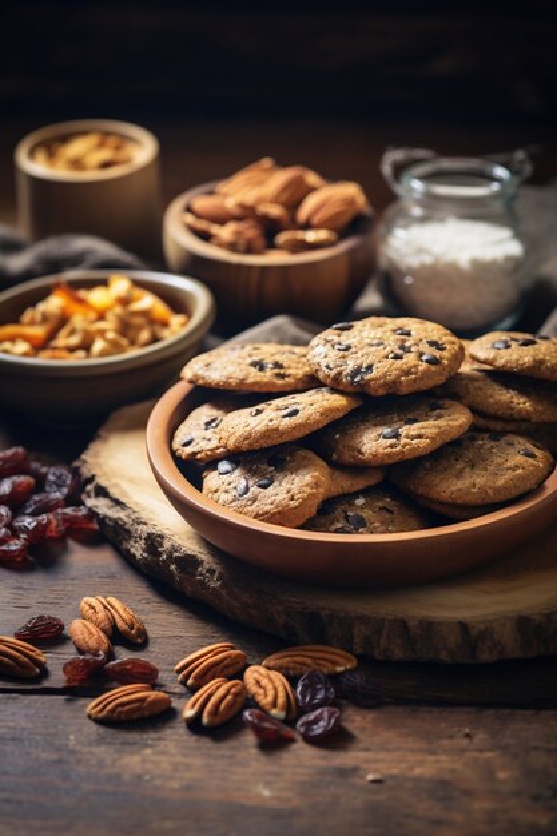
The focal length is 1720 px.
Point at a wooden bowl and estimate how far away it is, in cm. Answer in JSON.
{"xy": [270, 274], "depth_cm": 87.0}
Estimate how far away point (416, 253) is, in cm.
87.8
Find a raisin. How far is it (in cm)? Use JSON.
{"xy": [266, 727], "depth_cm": 64.6}
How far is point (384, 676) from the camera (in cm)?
67.3
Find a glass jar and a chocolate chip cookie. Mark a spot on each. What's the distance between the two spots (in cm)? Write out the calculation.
Glass jar: at (454, 239), depth ≈ 87.5 cm
Chocolate chip cookie: at (393, 430), depth ≈ 68.4 cm
Gap in the image plane ≈ 10.5 cm
Depth gap = 87.5 - 68.4 = 19.1 cm
Straight-line distance = √(gap in the image plane² + depth gap²) = √(10.5² + 19.1²) = 21.8 cm
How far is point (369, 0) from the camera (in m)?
1.20
